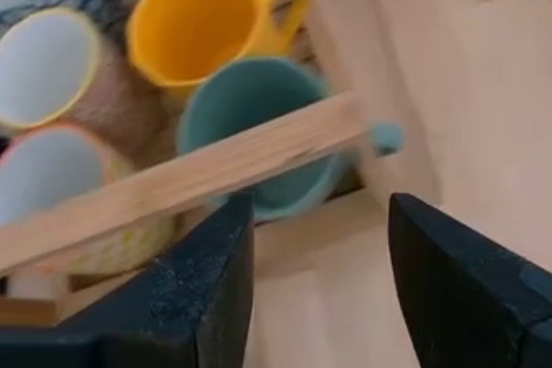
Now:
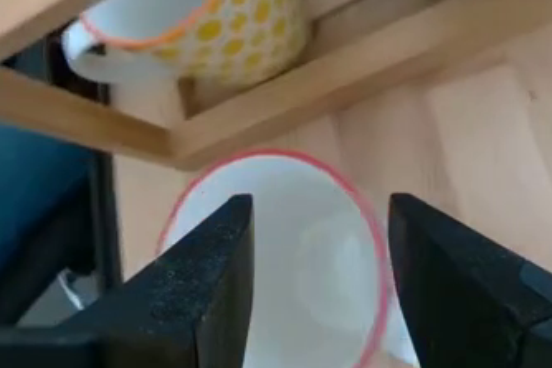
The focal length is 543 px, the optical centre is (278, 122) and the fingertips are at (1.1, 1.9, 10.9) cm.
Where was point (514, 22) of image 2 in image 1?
[315, 241]
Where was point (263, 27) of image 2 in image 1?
[129, 244]
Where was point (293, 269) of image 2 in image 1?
out of view
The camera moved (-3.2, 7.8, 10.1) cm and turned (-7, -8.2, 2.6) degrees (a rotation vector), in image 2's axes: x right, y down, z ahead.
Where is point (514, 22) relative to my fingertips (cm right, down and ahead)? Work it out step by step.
Same point in image 1: (315, 241)
Lens distortion: small
Corrected for the turn = (315, 241) rotated by (7, 8.2, -2.6) degrees = (397, 171)
Parallax in y = 171 − 22 = 149 px
Pixels from centre = 171 − 122 = 49 px
Depth = (focal length × move down − pixels from centre × move ahead) ÷ parallax = (543 × 7.8 − 49 × 10.1) ÷ 149 = (4235.4 − 494.9) ÷ 149 = 3740.5 ÷ 149 = 25.1 cm
Right of the camera = (x − centre x) × depth ÷ focal length = (514 − 278) × 25.1 ÷ 543 = 10.9 cm
Down from the camera = (y − centre y) × depth ÷ focal length = (22 − 122) × 25.1 ÷ 543 = -4.6 cm
Offset = (right, down, depth) − fingertips = (10.9, -4.6, 25.1) − (1.1, 1.9, 10.9) = (9.8, -6.5, 14.2) cm
Is that point where the fingertips would close? no
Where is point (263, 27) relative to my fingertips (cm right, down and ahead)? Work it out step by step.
Same point in image 1: (129, 244)
Lens distortion: small
Corrected for the turn = (129, 244) rotated by (7, 8.2, -2.6) degrees = (216, 178)
Parallax in y = 178 − 27 = 151 px
Pixels from centre = 178 − 122 = 56 px
Depth = (focal length × move down − pixels from centre × move ahead) ÷ parallax = (543 × 7.8 − 56 × 10.1) ÷ 151 = (4235.4 − 565.6) ÷ 151 = 3669.8 ÷ 151 = 24.3 cm
Right of the camera = (x − centre x) × depth ÷ focal length = (263 − 278) × 24.3 ÷ 543 = -0.7 cm
Down from the camera = (y − centre y) × depth ÷ focal length = (27 − 122) × 24.3 ÷ 543 = -4.3 cm
Offset = (right, down, depth) − fingertips = (-0.7, -4.3, 24.3) − (1.1, 1.9, 10.9) = (-1.8, -6.2, 13.4) cm
Is that point where the fingertips would close? no
